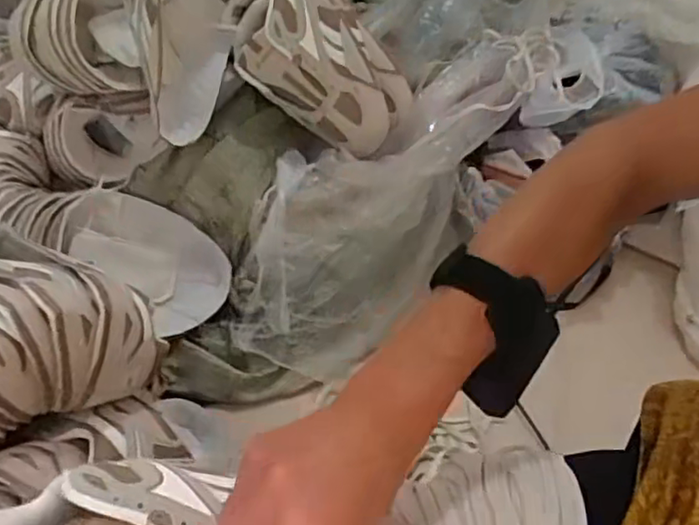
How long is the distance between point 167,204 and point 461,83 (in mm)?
456

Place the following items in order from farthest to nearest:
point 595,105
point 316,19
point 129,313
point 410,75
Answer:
1. point 410,75
2. point 595,105
3. point 316,19
4. point 129,313

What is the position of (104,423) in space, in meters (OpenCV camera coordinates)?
(-0.267, 0.174, 0.658)

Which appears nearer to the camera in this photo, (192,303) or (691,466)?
(691,466)

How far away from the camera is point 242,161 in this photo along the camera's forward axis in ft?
2.613

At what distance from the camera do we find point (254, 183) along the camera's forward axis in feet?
2.676

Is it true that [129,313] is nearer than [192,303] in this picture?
Yes

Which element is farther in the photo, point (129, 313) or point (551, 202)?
point (129, 313)

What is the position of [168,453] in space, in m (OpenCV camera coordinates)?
(-0.199, 0.208, 0.667)

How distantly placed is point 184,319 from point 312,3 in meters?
0.446

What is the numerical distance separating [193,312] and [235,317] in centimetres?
5.6

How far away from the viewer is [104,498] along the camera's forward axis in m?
0.334

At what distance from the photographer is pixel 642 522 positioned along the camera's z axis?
0.341 meters

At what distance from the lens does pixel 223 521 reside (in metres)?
0.306

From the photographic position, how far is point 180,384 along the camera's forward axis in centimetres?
78.0

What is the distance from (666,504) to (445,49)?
0.796m

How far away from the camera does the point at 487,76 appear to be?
88.8 centimetres

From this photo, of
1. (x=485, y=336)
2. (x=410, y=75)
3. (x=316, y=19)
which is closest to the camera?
(x=485, y=336)

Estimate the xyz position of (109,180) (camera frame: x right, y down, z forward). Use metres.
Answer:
(-0.333, -0.113, 0.819)

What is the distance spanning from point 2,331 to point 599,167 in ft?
1.727

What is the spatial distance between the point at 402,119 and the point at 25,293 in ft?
1.718

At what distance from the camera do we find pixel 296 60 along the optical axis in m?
0.761

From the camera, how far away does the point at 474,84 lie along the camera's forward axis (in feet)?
2.885
